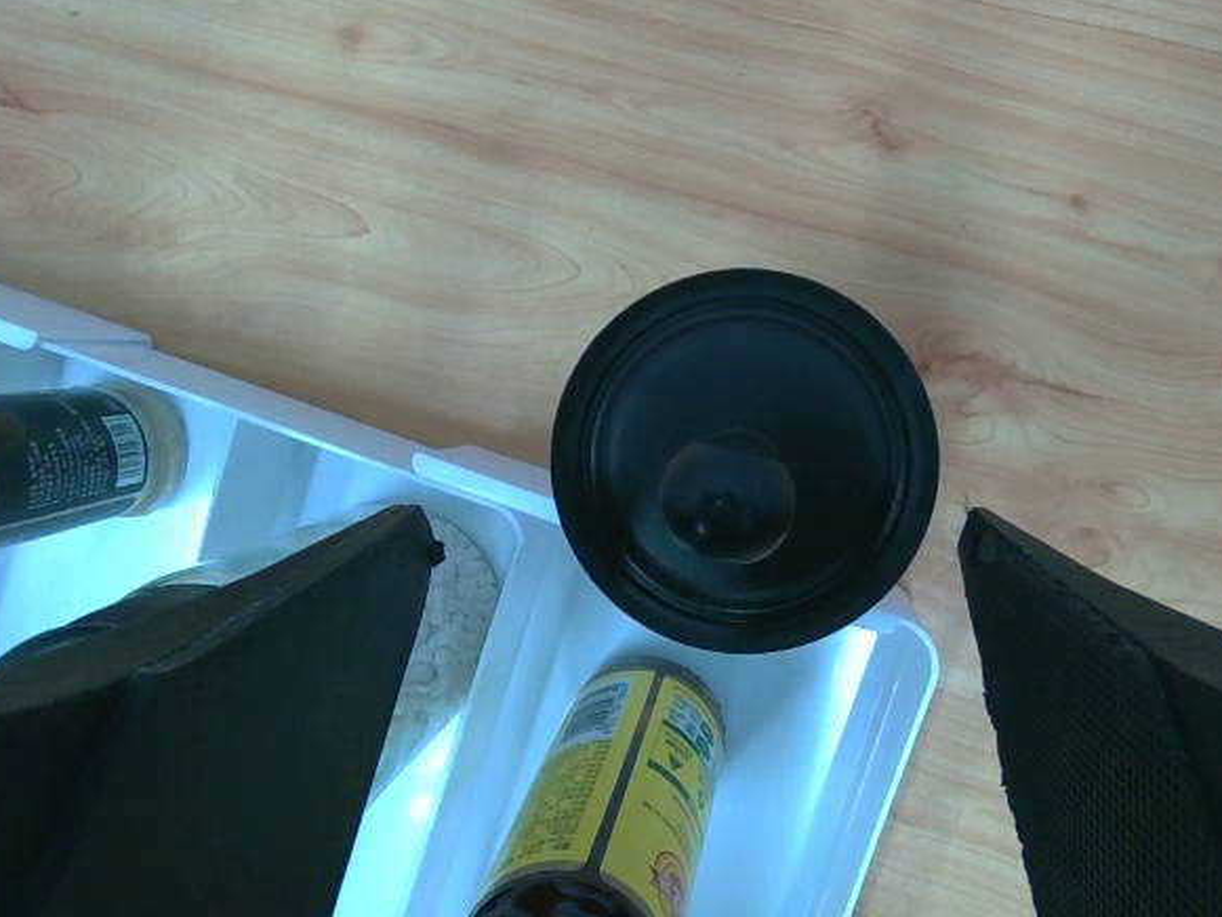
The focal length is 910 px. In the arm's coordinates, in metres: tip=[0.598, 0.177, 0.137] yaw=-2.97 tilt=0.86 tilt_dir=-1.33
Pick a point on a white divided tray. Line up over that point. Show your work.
White divided tray: pixel (436, 810)
Spot straight below the gripper: (685, 525)
Offset right in the picture ≈ -0.086 m
Offset up in the picture ≈ -0.099 m
Picture right, in the arm's axes = (cos(yaw), sin(yaw)) = (cos(-2.97), sin(-2.97)) = (-0.985, -0.171)
Picture up, in the arm's axes = (-sin(yaw), cos(yaw)) = (0.171, -0.985)
Move = offset right × picture right + offset up × picture up = -0.086 × (-0.985, -0.171) + (-0.099) × (0.171, -0.985) = (0.068, 0.112) m
Goal = tip + move = (0.598, 0.177) + (0.068, 0.112) = (0.666, 0.289) m
Length of the move = √(0.068² + 0.112²) = 0.131 m
Lined up already (within 0.02 m)? 0.131 ≥ 0.02, so no
